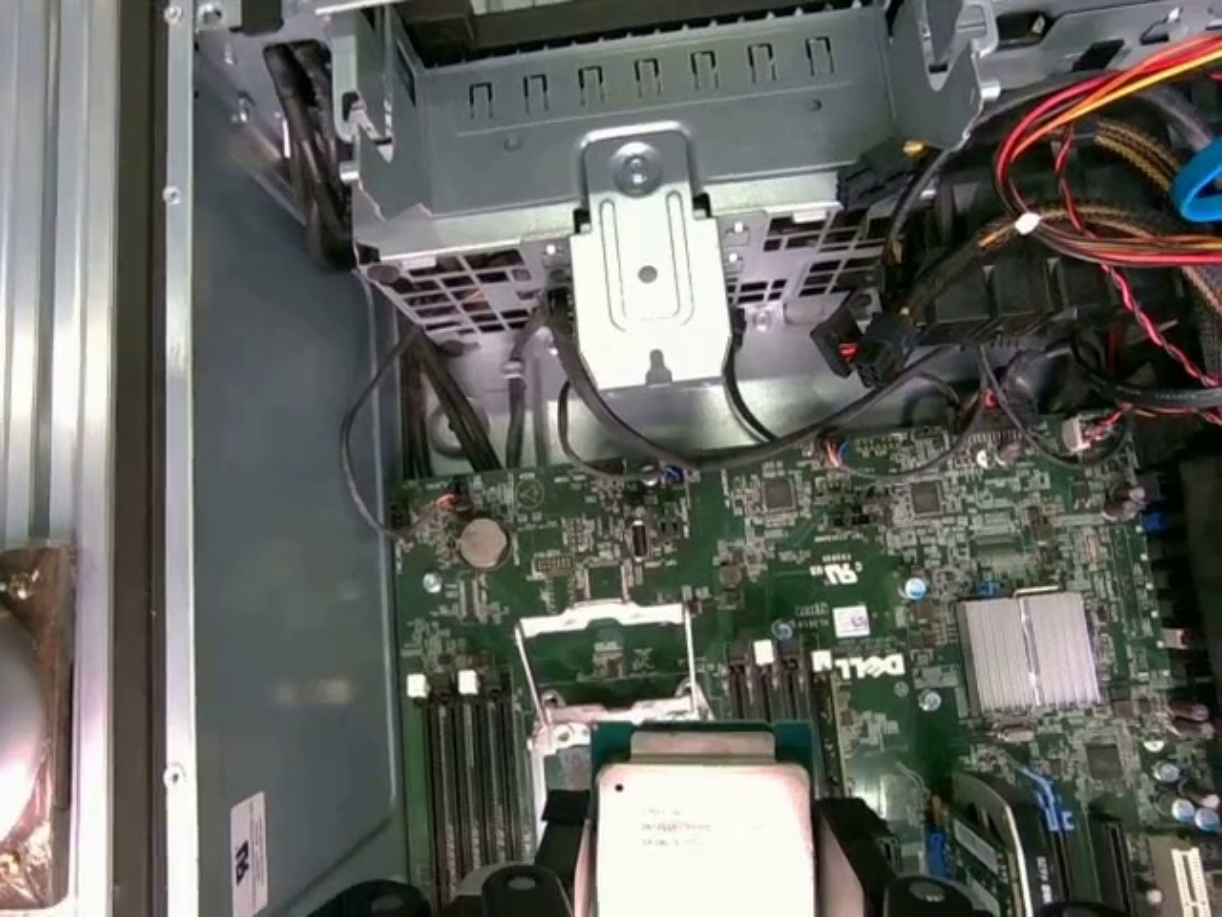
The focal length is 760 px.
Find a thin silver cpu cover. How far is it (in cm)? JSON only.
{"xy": [690, 831], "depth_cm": 13.6}
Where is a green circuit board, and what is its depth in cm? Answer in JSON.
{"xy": [808, 568], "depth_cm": 30.5}
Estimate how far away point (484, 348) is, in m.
0.347
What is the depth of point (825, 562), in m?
0.305
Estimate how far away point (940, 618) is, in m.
0.298
